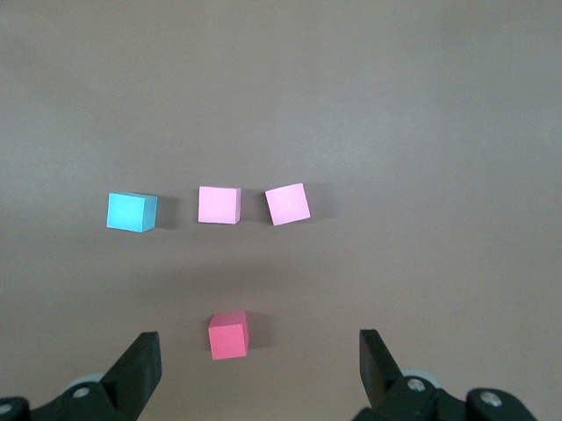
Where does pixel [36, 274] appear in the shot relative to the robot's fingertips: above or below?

Above.

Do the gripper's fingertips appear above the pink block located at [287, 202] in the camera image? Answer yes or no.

No.

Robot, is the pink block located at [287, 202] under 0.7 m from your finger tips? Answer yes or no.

Yes.

